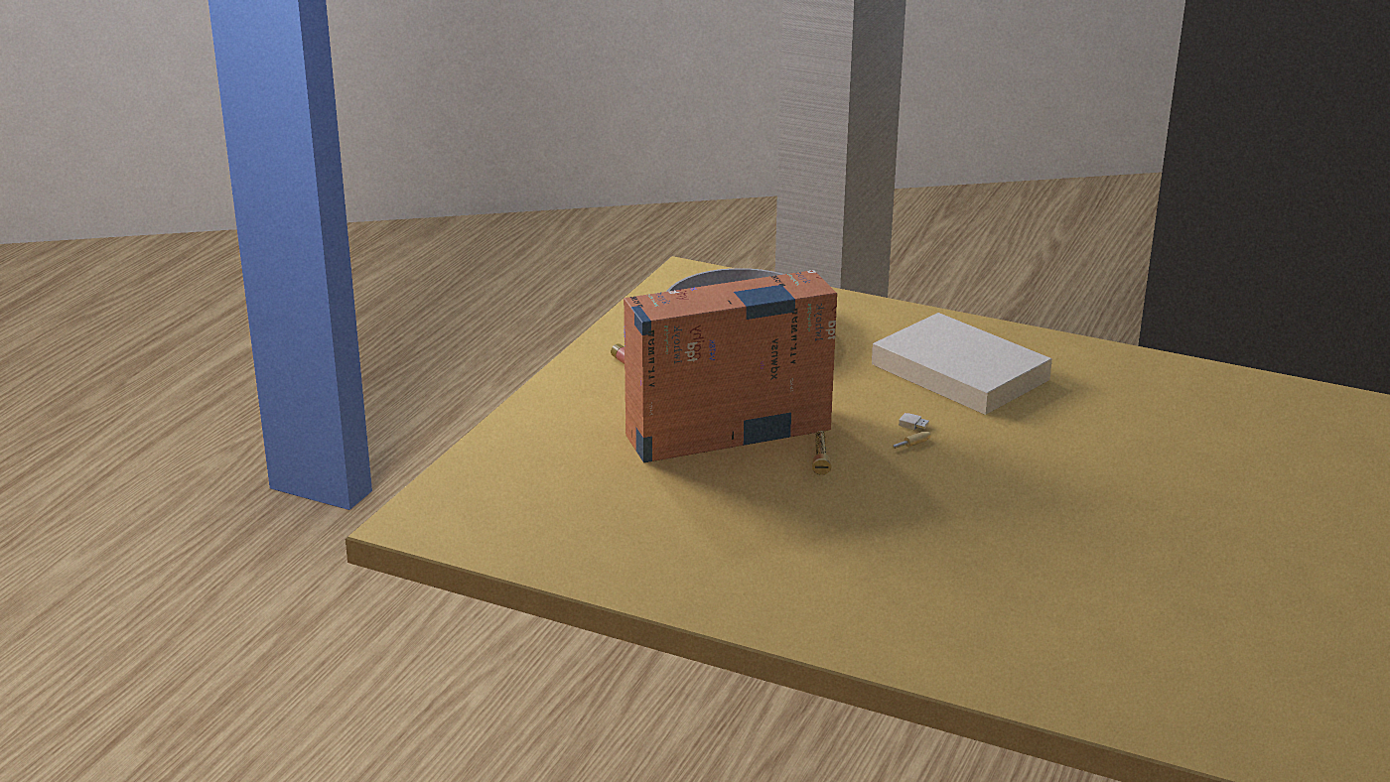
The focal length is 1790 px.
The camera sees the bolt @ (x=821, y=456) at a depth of 5.7 feet.
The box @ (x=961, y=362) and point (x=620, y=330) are 1.3 feet apart.
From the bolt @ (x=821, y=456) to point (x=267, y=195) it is 5.5 feet.
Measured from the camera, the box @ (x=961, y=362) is 6.2 feet away.
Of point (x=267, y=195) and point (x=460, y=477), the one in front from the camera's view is point (x=460, y=477).
